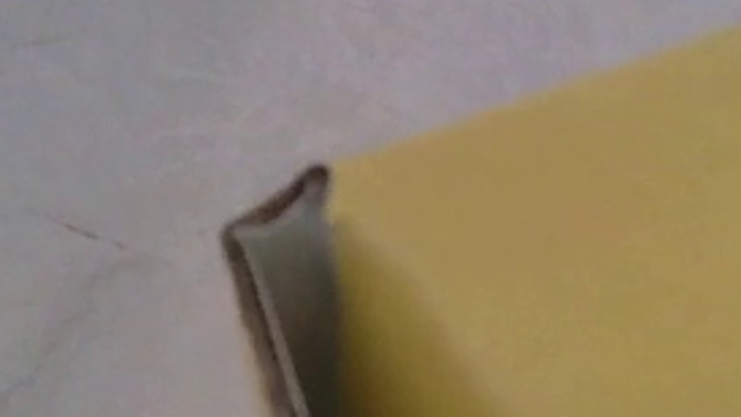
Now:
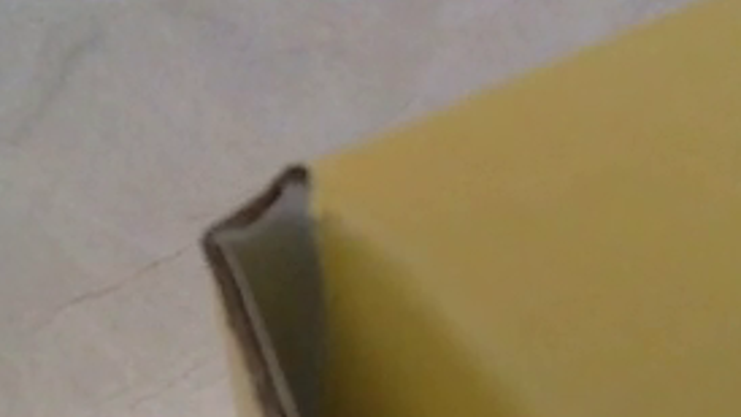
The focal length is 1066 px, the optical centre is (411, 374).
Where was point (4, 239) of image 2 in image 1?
[210, 356]
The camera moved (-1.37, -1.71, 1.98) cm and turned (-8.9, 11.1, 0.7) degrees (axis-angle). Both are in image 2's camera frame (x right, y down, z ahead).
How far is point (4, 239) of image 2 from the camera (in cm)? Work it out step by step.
In image 1: (210, 356)
Lens distortion: small
Corrected for the turn = (210, 356) rotated by (8.9, -11.1, -0.7) degrees = (-22, 186)
Shift in y = 186 − 239 = -53 px
Pixels from centre = 186 − 374 = -188 px
Depth = (focal length × move down − pixels from centre × move ahead) ÷ shift = (1066 × (-1.71) − (-188) × 1.98) ÷ (-53) = (-1822.86 − (-372.24)) ÷ (-53) = -1450.62 ÷ (-53) = 27.4 cm
